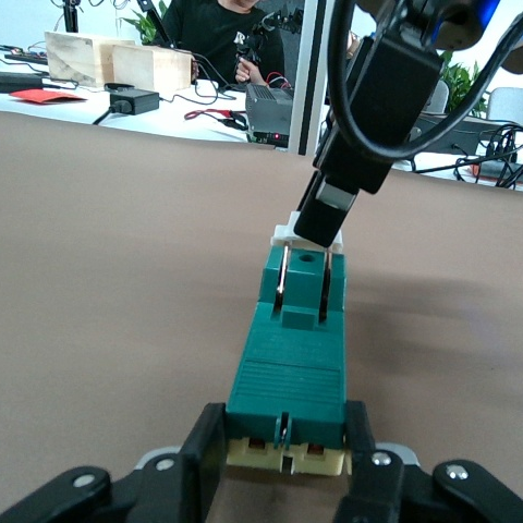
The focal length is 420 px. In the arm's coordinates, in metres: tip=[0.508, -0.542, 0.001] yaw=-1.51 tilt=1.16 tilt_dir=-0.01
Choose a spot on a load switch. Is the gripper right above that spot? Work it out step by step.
Load switch: at (292, 349)
Spot straight below the gripper: (285, 425)
Offset right in the picture ≈ -0.001 m
Offset up in the picture ≈ 0.021 m
Picture right, in the arm's axes = (cos(yaw), sin(yaw)) = (cos(-1.51), sin(-1.51)) = (0.061, -0.998)
Picture up, in the arm's axes = (-sin(yaw), cos(yaw)) = (0.998, 0.061)
Move = offset right * picture right + offset up * picture up = -0.001 * (0.061, -0.998) + 0.021 * (0.998, 0.061) = (0.021, 0.002) m
New position = tip + move = (0.508, -0.542) + (0.021, 0.002) = (0.529, -0.540) m
Distance to move = sqrt(0.021^2 + 0.002^2) = 0.021 m
Lined up (within 0.02 m)? 0.021 >= 0.02, so no
